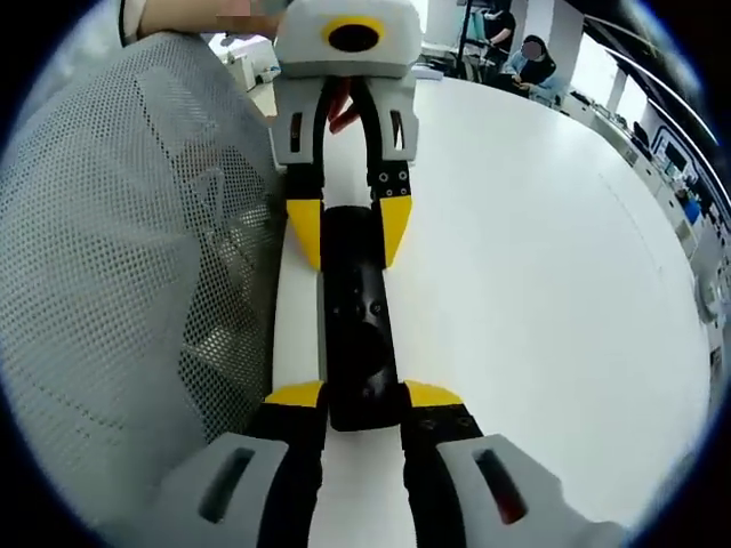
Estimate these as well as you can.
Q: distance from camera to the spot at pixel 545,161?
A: around 0.277m
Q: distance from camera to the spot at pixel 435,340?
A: around 0.149m
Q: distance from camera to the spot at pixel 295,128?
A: around 0.128m
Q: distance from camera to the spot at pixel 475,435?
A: around 0.062m
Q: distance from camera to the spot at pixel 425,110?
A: around 0.340m
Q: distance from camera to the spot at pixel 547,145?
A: around 0.316m
